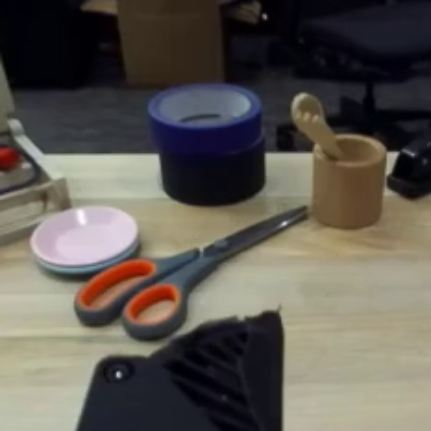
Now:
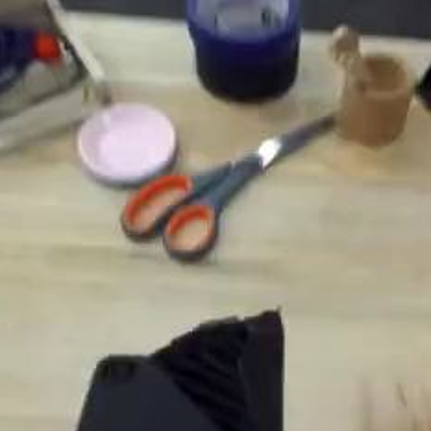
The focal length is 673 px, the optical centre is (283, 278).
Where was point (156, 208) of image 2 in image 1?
[115, 290]
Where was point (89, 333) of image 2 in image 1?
[26, 420]
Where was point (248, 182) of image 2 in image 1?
[219, 266]
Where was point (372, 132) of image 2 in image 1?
[349, 211]
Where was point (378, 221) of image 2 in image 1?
[368, 289]
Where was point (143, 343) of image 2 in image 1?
hidden
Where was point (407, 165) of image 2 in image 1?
[391, 241]
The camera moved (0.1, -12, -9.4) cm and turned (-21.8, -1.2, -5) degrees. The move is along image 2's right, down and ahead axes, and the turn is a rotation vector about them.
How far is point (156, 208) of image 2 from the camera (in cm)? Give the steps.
In image 1: (115, 290)
Lens distortion: small
Corrected for the turn = (115, 290) rotated by (21.8, 1.2, 5) degrees = (130, 8)
Disparity in y = 8 - 208 = -200 px
Pixels from centre = 8 - 278 = -270 px
Depth = (focal length * move down - pixels from centre * move ahead) / disparity = (673 * (-12) - (-270) * (-9.4)) / (-200) = (-8076 - 2538) / (-200) = -10614 / (-200) = 53.1 cm
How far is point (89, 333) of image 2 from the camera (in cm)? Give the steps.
In image 1: (26, 420)
Lens distortion: small
Corrected for the turn = (26, 420) rotated by (21.8, 1.2, 5) degrees = (42, 139)
Disparity in y = 139 - 333 = -194 px
Pixels from centre = 139 - 278 = -139 px
Depth = (focal length * move down - pixels from centre * move ahead) / disparity = (673 * (-12) - (-139) * (-9.4)) / (-194) = (-8076 - 1306.6) / (-194) = -9382.6 / (-194) = 48.4 cm
